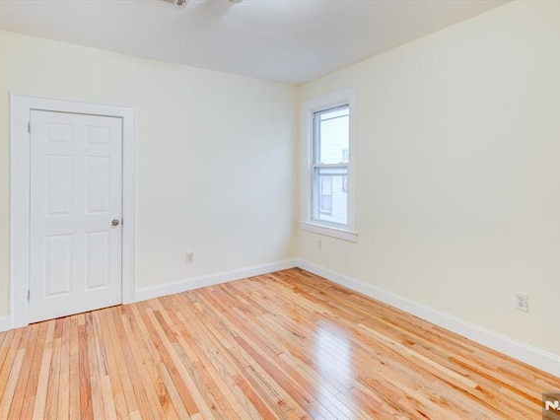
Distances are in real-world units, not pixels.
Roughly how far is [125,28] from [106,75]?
2.20ft

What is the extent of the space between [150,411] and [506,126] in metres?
3.03

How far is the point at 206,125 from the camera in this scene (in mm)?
3805

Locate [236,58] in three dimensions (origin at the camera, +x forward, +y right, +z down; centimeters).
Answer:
(342, -47, -162)

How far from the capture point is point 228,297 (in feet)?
11.6

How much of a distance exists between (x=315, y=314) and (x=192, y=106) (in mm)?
2663

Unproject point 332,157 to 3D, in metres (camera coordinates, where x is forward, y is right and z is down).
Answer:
(4.15, 0.70, -0.69)

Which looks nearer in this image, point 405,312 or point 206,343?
point 206,343

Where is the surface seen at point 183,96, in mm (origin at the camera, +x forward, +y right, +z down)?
(3634, -1085, -1292)

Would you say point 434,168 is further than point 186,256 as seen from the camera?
No

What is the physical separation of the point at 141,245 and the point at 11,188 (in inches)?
47.3

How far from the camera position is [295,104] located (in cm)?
454

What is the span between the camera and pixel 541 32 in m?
2.10

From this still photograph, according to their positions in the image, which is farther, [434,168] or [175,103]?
[175,103]

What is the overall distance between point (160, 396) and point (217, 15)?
2.73m

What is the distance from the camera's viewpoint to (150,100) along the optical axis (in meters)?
3.44

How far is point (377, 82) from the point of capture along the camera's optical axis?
3314mm

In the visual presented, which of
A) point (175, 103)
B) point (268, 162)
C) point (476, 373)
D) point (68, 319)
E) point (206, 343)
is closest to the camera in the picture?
point (476, 373)

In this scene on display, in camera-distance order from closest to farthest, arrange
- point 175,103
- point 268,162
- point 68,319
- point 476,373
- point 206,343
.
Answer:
point 476,373 < point 206,343 < point 68,319 < point 175,103 < point 268,162

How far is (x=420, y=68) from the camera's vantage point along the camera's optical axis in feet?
9.43

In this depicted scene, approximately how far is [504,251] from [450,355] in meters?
0.88

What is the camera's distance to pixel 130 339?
2.65 m

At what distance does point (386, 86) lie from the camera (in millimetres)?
3206
